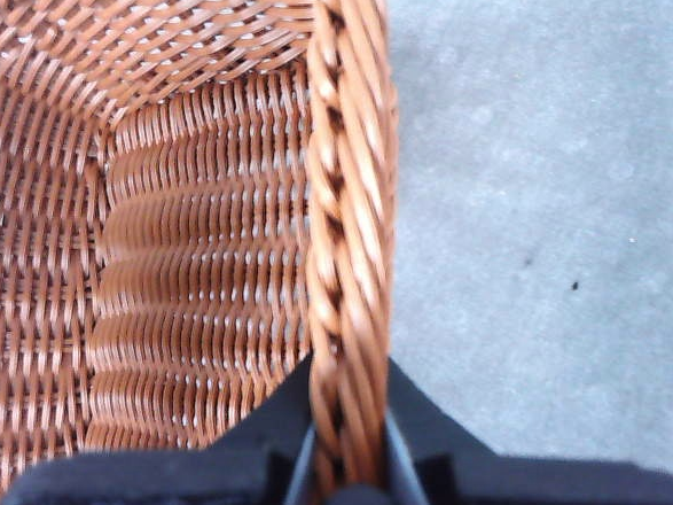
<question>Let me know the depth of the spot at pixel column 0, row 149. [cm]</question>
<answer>24.0cm</answer>
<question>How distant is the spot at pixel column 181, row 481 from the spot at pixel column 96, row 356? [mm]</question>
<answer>224mm</answer>
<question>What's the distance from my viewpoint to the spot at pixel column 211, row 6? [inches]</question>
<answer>7.8in</answer>
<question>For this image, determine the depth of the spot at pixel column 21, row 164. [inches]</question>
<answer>9.7in</answer>
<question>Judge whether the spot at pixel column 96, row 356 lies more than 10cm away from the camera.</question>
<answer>yes</answer>
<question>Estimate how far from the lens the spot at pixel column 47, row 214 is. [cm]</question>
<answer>25.4cm</answer>
